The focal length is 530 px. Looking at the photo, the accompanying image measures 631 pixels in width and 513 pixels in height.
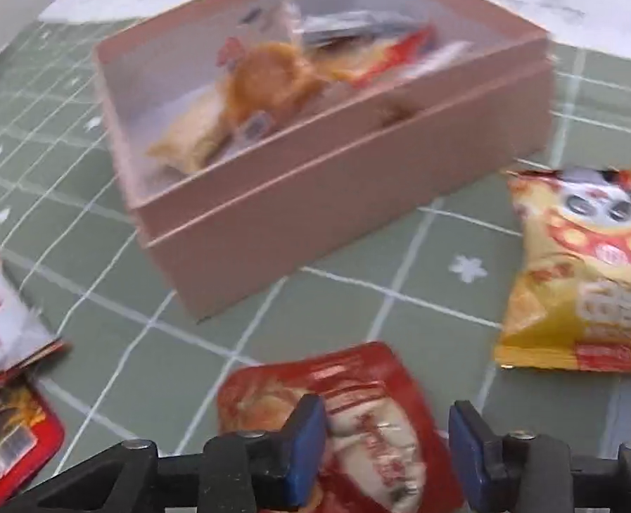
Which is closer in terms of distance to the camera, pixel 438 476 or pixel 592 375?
pixel 438 476

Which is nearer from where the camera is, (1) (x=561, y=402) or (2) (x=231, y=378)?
(1) (x=561, y=402)

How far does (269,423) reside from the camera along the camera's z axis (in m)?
0.162

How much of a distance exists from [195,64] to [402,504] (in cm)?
31.3

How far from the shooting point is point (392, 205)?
0.774ft

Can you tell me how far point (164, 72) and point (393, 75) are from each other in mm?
162

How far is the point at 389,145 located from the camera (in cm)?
21.2

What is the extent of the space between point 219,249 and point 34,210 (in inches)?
7.28

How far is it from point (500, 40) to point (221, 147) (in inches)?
6.55

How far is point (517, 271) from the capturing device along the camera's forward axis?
21.2 cm

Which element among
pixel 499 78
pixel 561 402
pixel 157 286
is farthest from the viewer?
pixel 157 286

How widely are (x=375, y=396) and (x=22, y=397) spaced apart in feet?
0.560

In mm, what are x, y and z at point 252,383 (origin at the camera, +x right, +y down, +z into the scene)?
(-23, 45, 183)

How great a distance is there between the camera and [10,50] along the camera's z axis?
0.565 m

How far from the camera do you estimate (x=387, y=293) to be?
0.713 feet

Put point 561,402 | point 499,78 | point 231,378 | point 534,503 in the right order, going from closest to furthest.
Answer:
point 534,503 → point 561,402 → point 231,378 → point 499,78

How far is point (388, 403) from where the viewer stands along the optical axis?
15.4cm

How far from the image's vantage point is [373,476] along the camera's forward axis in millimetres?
142

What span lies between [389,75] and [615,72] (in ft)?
0.535

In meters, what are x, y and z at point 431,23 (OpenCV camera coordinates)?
(0.067, -0.144, 0.296)

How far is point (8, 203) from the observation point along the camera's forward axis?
327mm

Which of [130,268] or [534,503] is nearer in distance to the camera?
[534,503]

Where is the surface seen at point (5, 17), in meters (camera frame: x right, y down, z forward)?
(-0.863, -0.649, 1.145)
